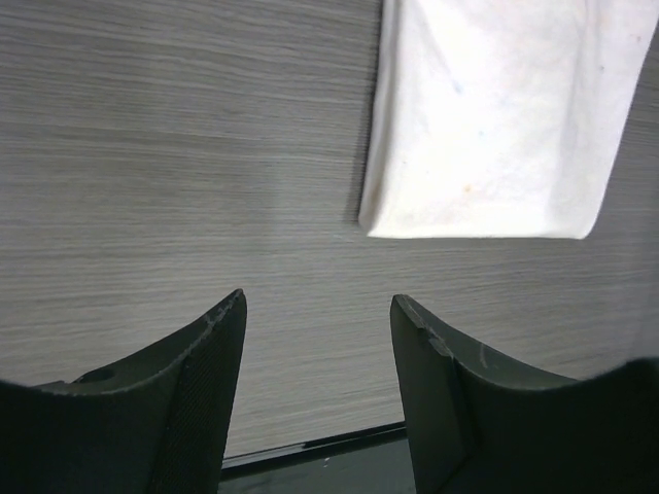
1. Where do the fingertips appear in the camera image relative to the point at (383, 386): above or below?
Above
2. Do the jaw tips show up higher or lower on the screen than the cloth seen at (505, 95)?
Lower
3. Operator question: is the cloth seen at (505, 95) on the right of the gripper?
Yes
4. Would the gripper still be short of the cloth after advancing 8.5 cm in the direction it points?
Yes
